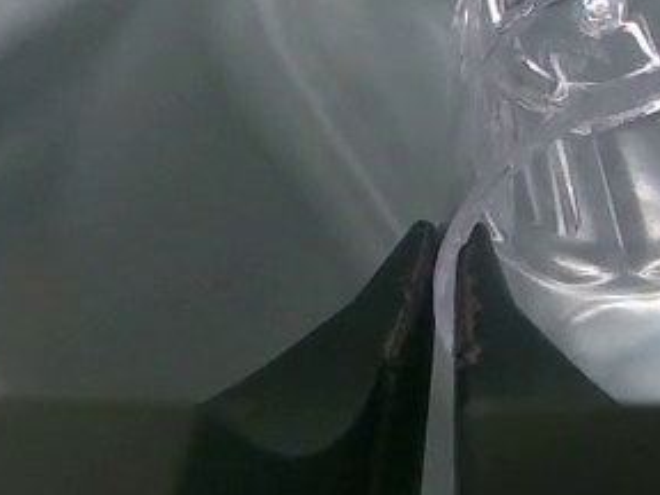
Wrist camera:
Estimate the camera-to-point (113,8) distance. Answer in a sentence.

The distance from the camera to point (113,8) is 20.6 cm.

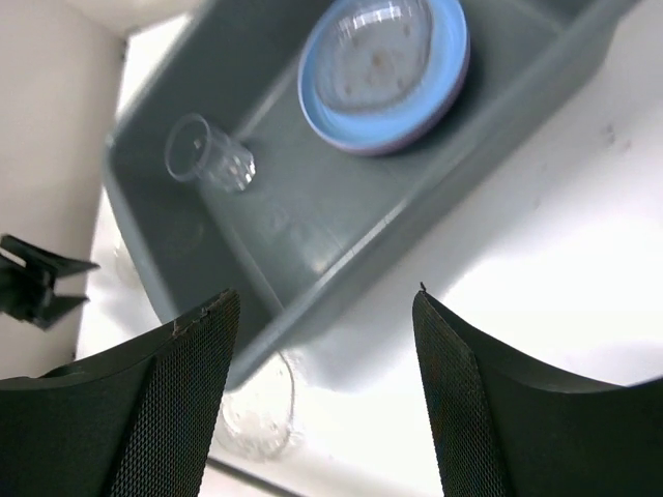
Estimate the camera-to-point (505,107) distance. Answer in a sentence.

The distance from the camera to point (505,107) is 27.7 cm.

